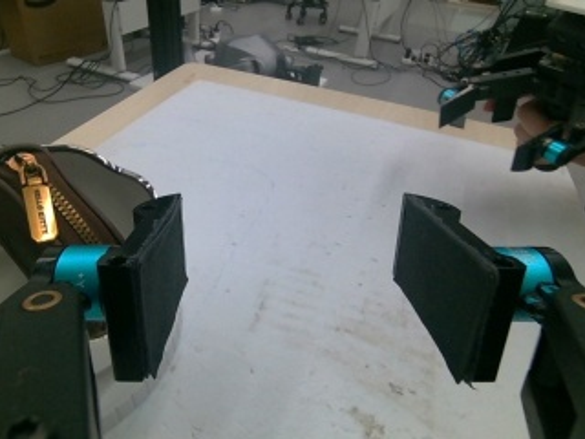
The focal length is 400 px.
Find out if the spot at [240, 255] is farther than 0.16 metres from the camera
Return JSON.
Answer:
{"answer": true}
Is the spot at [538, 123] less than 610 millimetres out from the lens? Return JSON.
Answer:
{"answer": true}
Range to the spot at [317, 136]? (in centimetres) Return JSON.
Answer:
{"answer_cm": 49.9}
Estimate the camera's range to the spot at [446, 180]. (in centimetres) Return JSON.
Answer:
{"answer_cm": 45.4}
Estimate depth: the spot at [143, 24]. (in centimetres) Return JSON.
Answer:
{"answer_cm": 207.1}
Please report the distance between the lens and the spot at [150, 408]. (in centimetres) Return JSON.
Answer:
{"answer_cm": 21.8}
